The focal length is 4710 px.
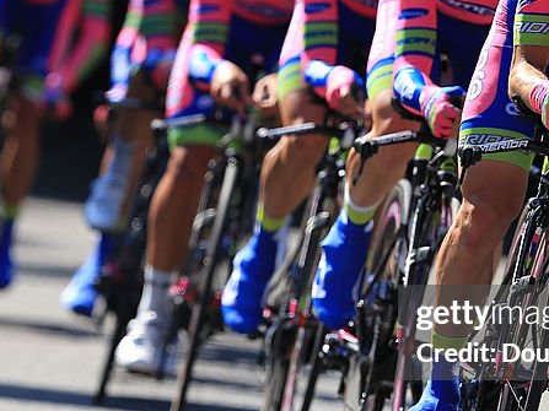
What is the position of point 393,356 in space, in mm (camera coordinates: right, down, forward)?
(392, 497, 15501)

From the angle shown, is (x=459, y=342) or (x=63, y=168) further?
(x=63, y=168)

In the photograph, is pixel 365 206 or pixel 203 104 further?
pixel 203 104

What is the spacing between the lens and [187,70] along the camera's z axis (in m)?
18.7

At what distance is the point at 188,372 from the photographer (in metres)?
17.4

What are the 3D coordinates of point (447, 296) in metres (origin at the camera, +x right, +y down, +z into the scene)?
(0.52, 0.27, 14.24)

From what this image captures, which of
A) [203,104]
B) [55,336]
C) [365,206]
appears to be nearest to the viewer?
[365,206]

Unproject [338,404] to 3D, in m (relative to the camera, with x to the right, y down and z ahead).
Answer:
(0.27, 0.86, 20.25)

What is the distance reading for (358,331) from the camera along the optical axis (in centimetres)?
1577

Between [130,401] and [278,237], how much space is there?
1.90 metres

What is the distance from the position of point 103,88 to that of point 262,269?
31624mm

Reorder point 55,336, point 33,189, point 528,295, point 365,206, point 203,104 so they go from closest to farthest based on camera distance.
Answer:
point 528,295
point 365,206
point 203,104
point 55,336
point 33,189

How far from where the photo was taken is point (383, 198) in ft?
52.2

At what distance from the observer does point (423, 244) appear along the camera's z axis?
1532 centimetres

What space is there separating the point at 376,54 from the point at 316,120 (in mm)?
1463

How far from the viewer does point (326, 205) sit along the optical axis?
16828 millimetres

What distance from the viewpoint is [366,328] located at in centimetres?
1572

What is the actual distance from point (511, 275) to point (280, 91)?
3.29m

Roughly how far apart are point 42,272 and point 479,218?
1360cm

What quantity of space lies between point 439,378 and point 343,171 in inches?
102

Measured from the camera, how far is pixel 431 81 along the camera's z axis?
1539 cm

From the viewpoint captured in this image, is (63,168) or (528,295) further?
(63,168)

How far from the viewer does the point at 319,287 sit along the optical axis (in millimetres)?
16079
